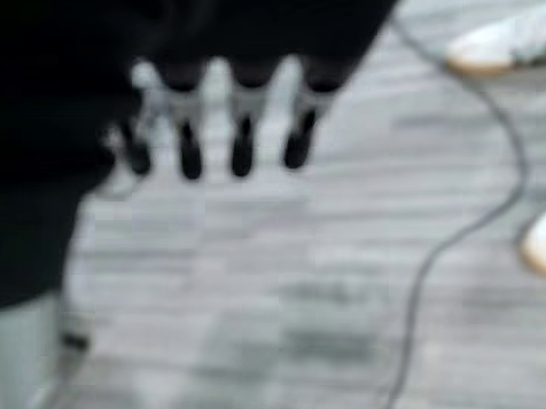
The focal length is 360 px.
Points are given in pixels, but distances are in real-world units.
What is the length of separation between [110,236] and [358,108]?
23.37 inches

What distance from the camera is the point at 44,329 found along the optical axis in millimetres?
100

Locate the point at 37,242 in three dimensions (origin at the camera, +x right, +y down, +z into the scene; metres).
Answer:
(-0.056, 0.009, 0.079)

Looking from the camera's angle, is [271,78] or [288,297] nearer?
[271,78]

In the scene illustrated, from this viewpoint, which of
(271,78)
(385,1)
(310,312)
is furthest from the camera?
(310,312)

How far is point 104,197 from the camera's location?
829mm

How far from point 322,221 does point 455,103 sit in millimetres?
335

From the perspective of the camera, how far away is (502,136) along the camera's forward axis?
69.4cm

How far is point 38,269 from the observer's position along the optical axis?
0.085 m

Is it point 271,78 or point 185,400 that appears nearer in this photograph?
point 271,78

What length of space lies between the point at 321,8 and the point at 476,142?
701 millimetres

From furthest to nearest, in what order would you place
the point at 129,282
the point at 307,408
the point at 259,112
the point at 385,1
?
the point at 129,282
the point at 307,408
the point at 259,112
the point at 385,1

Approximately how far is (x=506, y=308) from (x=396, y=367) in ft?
0.578

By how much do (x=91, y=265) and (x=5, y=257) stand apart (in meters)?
0.749

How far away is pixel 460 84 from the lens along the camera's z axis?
76.8 cm

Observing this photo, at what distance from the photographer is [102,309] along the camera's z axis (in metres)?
0.676

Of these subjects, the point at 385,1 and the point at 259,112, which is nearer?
the point at 385,1

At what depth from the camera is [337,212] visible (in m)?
0.683

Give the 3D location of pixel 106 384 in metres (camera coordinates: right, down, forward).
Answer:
(-0.301, 0.326, 0.600)

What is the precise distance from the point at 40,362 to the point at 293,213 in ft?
1.985

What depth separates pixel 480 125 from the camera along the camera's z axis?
2.342 ft

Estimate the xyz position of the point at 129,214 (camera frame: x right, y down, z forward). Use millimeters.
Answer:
(-325, 22, 787)

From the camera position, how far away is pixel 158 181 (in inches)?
32.15
